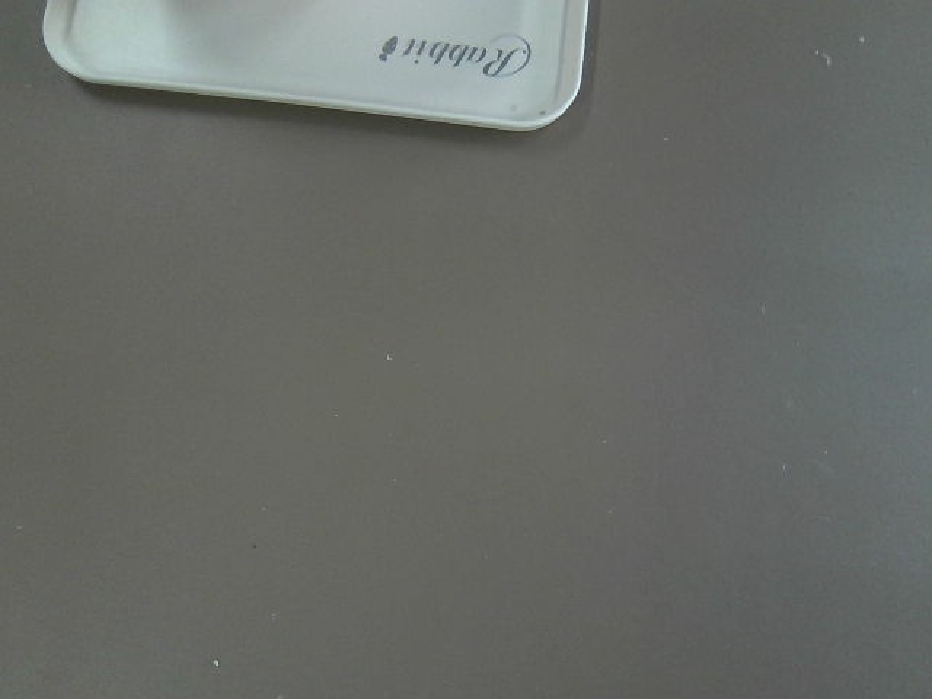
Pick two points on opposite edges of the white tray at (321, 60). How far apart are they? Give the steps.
Real span ≈ 29.9 cm
Edges: (58, 65), (583, 65)
Span in the image = 583 − 58 = 525 px
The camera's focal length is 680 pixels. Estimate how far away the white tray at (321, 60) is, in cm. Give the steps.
Depth = focal length × real span / span in the image = 680 × 29.9 / 525 = 38.7 cm
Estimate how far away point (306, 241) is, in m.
0.38
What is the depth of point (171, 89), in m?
0.39
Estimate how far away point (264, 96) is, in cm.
38.2
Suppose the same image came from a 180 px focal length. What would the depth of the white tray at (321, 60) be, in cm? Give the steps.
Depth = focal length × real span / span in the image = 180 × 29.9 / 525 = 10.3 cm
